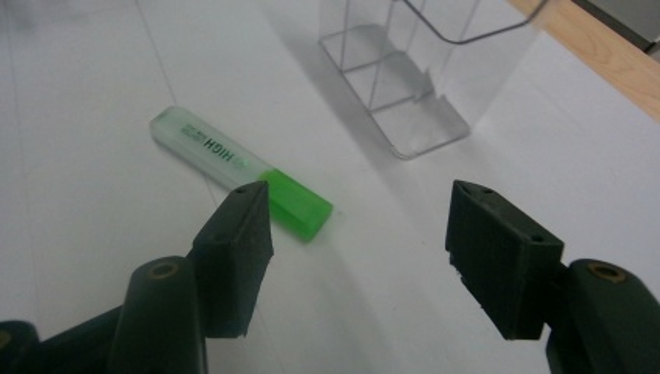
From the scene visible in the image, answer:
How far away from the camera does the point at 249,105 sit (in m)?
0.229

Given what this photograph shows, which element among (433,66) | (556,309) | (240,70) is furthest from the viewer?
(240,70)

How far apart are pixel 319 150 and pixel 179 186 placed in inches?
3.37

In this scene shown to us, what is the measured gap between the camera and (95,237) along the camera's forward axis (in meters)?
0.177

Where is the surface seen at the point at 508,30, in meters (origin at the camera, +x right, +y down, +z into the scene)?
(0.076, -0.066, 0.143)

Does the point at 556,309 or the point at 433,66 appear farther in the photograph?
the point at 433,66

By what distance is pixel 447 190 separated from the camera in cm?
20.3

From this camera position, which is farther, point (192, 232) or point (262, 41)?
point (262, 41)

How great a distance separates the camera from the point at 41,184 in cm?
19.1

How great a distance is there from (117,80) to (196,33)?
69 millimetres

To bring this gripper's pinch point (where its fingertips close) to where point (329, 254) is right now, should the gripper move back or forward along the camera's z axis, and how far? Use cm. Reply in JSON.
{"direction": "forward", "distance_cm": 6.7}

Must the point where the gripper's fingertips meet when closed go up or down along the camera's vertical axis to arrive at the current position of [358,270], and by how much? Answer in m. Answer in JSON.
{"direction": "down", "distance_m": 0.037}

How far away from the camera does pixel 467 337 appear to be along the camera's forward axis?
16.2 centimetres

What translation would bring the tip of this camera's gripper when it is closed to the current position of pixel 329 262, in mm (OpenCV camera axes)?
(-9, 33, 65)

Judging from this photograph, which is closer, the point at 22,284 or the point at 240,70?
the point at 22,284

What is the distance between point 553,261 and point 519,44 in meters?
0.129

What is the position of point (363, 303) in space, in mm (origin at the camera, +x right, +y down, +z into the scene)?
(17, 58, 168)

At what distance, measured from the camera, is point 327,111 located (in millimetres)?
230

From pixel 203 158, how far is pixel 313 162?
64mm

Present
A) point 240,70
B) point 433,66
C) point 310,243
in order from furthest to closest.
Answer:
point 240,70 > point 310,243 > point 433,66

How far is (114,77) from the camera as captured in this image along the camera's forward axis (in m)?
0.235

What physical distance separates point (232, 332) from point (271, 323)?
9.5 centimetres

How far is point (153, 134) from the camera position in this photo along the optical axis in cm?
20.3

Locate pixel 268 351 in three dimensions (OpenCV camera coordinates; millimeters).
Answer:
(-28, 76, 155)

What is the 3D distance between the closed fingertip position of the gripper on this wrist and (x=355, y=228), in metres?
0.077

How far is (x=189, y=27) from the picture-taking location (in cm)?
26.6

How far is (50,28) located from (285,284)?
268mm
